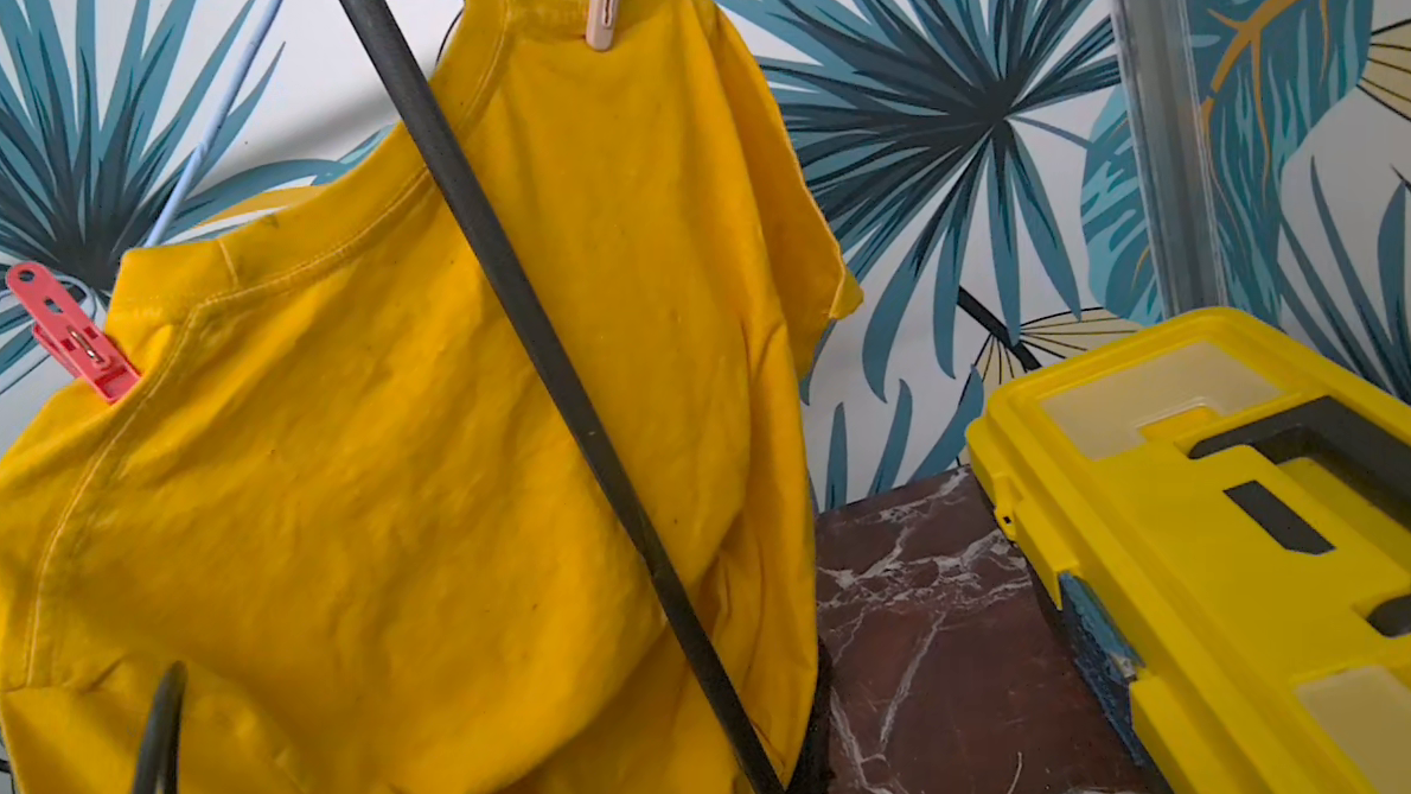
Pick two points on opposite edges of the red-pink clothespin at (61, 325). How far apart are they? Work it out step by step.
Physical size: about 5.6 cm
Edge pixels: (11, 268), (123, 396)
Apparent size = sqrt((123 - 11)^2 + (396 - 268)^2) = 170 px
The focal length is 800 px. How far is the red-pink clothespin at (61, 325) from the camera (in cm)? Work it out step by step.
Distance = focal length * physical size / apparent size = 800 * 5.6 / 170 = 26.4 cm
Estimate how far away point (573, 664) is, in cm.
37.3
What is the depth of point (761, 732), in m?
0.515
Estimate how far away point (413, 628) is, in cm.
33.9
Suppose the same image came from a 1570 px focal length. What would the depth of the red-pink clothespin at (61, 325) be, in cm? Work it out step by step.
Distance = focal length * physical size / apparent size = 1570 * 5.6 / 170 = 51.7 cm
